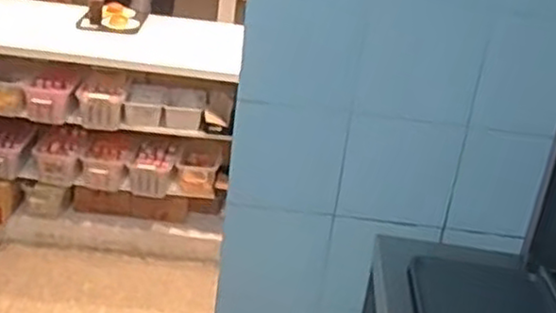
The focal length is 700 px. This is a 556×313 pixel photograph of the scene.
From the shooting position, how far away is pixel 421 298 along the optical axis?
1.313 metres

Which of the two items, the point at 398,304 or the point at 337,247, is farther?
the point at 337,247

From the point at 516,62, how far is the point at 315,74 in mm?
483

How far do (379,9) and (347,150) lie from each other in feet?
1.203

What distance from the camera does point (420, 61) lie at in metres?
1.679

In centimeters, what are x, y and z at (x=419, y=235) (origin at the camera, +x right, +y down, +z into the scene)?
(36.3, 19.9, 178.3)

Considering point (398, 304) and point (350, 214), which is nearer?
point (398, 304)

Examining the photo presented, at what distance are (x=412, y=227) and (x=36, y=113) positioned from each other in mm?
1701

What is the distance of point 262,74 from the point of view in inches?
67.57

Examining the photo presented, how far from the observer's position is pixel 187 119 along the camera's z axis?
2.902 metres

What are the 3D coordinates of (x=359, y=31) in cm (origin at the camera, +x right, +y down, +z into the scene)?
(19.7, -30.2, 165.8)

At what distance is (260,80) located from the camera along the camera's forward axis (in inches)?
67.83

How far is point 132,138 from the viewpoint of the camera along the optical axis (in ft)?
9.595

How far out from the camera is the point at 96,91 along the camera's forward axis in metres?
2.832

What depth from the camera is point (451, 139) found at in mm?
1725

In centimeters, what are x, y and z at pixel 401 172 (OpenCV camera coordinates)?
(31.6, 3.8, 177.0)

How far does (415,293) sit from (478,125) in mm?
564

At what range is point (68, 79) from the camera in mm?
2840

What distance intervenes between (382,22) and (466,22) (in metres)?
0.196

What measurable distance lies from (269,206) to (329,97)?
0.353 m
